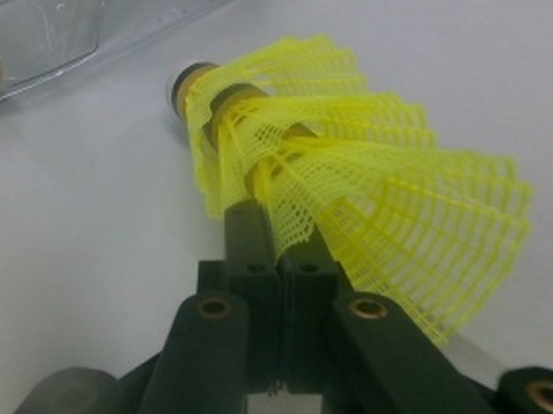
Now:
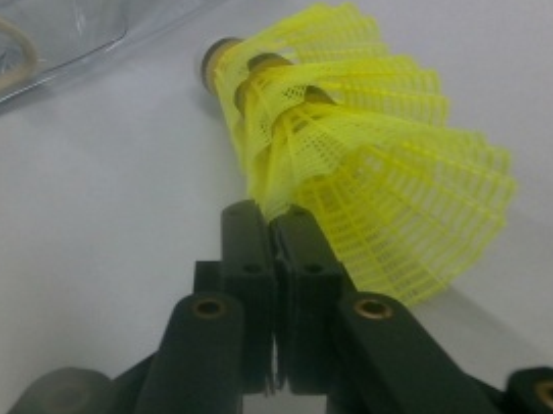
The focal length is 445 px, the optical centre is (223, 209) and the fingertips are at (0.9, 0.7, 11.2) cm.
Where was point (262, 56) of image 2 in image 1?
[235, 86]
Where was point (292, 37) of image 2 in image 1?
[266, 66]
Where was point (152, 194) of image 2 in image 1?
[116, 224]
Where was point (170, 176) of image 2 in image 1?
[136, 205]
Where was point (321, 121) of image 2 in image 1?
[305, 158]
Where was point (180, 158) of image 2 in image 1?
[148, 186]
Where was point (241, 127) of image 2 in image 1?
[214, 164]
